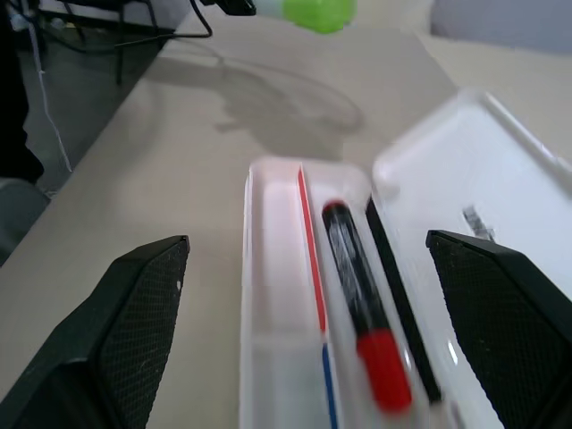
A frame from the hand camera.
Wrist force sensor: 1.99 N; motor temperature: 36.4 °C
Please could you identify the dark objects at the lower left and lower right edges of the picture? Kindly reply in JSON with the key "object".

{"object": "gripper fingers"}

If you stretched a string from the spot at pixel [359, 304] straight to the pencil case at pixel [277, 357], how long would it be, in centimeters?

about 5.0 cm

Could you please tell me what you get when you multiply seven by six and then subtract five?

The result is 37.

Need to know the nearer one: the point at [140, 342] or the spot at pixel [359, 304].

the point at [140, 342]

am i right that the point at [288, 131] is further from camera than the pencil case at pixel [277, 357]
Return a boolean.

true

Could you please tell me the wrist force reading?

It is 1.99 N.

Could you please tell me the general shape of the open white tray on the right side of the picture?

It is roughly rectangular with rounded corners.

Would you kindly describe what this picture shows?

Two dark gripper fingers are positioned around an open white case holding pen-like items on a pale tabletop, with a bright green object at the top and a cable nearby.

